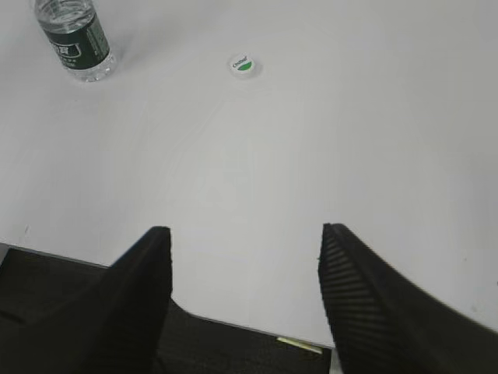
Work out how far the gripper fingertips are from the bottle at (x=75, y=35). Tell me briefly.
The bottle at (x=75, y=35) is 37.2cm away.
How far does the hand have to reach forward to get level with the cap at (x=243, y=65)? Tell me briefly.
36.8cm from the fingertips.
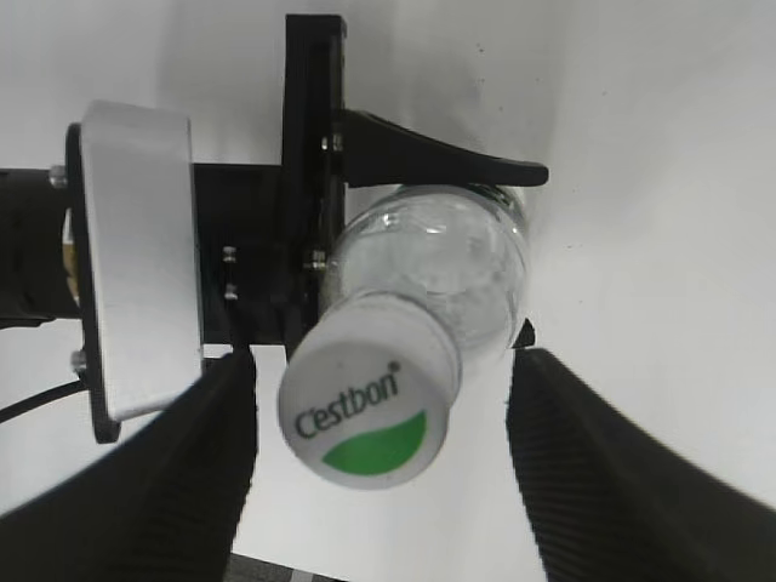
Work out how far the gripper fingertips are from the cap at (x=370, y=398). Tell me briefly.
The cap at (x=370, y=398) is 2.5cm away.
